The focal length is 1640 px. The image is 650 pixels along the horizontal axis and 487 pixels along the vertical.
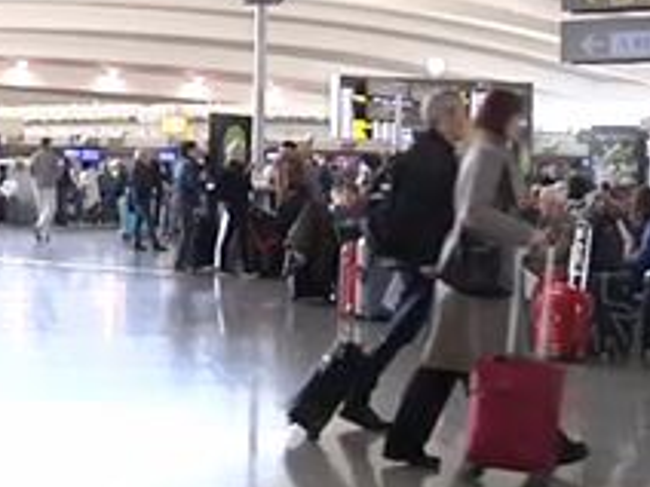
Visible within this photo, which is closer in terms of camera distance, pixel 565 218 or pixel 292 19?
pixel 565 218

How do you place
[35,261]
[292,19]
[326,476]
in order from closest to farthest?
[326,476] < [35,261] < [292,19]

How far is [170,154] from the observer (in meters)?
33.8

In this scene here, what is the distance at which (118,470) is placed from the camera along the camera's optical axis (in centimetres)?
710

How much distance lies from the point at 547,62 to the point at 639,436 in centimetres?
5100

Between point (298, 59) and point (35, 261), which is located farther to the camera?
point (298, 59)

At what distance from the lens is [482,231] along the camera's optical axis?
22.6 feet

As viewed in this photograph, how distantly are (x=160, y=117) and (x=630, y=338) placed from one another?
30214 mm

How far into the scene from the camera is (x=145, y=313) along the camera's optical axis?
14.2 meters

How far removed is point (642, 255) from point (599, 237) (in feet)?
1.09

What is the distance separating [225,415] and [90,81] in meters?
56.0

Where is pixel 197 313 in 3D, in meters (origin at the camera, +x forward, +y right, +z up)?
(14.35, -1.11, -0.62)

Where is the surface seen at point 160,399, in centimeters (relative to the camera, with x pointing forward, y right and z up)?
(915, -92, -88)

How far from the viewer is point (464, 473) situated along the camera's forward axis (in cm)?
716

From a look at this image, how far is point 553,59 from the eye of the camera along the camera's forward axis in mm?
57533

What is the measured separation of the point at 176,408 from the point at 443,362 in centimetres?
217

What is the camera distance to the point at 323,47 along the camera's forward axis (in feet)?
193

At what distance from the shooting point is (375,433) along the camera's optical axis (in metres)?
8.22

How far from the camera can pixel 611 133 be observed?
32919 millimetres

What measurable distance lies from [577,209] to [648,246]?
6.69 ft

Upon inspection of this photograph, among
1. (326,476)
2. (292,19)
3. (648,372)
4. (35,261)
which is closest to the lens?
(326,476)

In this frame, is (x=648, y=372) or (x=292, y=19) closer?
(x=648, y=372)

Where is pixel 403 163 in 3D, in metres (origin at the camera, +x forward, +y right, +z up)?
(7.58, 0.35, 0.36)
